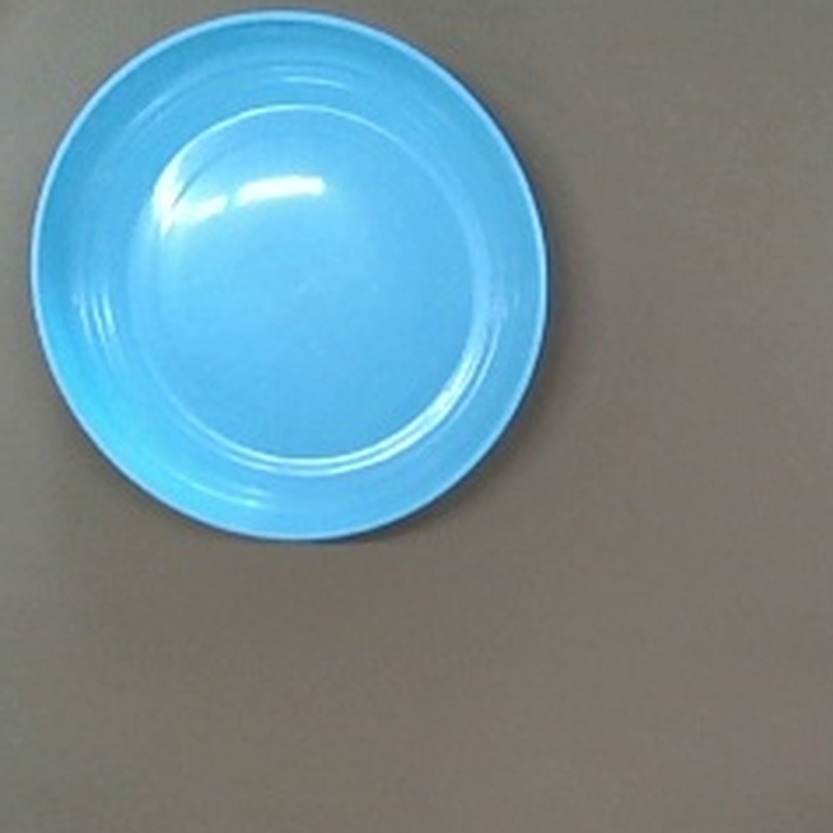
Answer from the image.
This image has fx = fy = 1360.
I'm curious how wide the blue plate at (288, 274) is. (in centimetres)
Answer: I'd estimate 20.0 cm.
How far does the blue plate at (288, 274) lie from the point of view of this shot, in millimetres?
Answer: Looks like 536 mm.
